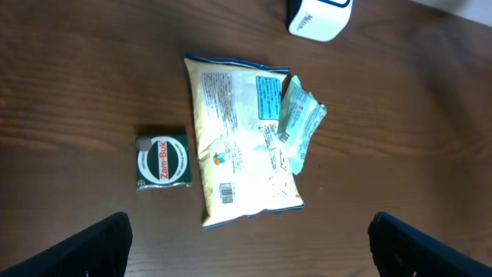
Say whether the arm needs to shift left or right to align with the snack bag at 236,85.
Left for the snack bag at 236,85.

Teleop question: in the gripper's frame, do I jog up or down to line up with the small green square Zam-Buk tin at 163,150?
It's down.

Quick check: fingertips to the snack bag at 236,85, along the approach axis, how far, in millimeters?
Close to 223 millimeters.

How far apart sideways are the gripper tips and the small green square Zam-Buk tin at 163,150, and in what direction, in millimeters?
100 millimeters to the left.

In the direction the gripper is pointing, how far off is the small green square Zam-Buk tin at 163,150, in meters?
That'd be 0.187 meters.

